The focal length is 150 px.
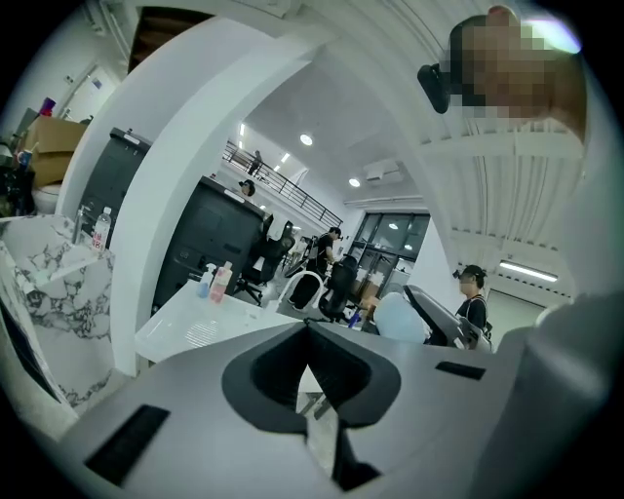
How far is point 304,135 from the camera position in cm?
459.9

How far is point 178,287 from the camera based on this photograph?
724 millimetres

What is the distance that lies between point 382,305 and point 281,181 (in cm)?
666.9

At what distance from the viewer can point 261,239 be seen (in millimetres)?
1583

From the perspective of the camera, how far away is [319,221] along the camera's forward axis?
6.954m

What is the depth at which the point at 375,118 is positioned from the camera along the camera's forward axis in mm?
3140

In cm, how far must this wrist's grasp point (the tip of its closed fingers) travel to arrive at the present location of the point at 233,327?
59.4

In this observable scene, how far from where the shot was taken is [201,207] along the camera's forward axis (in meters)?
0.735

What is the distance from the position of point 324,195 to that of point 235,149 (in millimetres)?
4390

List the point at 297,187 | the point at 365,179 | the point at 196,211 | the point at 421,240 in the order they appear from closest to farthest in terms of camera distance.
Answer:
the point at 196,211 → the point at 421,240 → the point at 365,179 → the point at 297,187

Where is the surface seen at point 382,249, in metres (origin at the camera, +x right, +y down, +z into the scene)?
(2.854, 0.029, 5.413)

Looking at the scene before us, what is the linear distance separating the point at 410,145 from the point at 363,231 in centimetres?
578.9

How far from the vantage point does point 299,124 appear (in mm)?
4195

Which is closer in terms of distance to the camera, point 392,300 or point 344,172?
point 392,300

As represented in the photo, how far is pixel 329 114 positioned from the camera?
354.9cm

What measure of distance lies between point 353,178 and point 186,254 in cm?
658.2

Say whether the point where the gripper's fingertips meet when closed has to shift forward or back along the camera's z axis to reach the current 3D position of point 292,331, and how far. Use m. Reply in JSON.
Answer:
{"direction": "back", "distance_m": 0.022}

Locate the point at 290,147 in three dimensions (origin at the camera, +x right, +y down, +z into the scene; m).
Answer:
(-0.822, -4.258, 5.412)

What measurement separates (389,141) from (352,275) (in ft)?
15.077

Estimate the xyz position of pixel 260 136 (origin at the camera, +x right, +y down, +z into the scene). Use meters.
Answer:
(-1.993, -4.593, 4.985)

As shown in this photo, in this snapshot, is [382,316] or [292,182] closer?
[382,316]

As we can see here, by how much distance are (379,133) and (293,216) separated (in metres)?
4.529

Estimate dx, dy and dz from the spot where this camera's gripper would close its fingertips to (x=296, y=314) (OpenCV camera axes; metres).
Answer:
(-0.202, 0.933, 2.002)

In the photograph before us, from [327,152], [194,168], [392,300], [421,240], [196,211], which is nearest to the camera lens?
[392,300]

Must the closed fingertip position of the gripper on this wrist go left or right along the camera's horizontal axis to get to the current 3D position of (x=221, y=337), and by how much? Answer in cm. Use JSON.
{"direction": "left", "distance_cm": 32.6}

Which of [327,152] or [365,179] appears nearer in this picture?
[327,152]

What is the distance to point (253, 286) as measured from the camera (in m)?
2.141
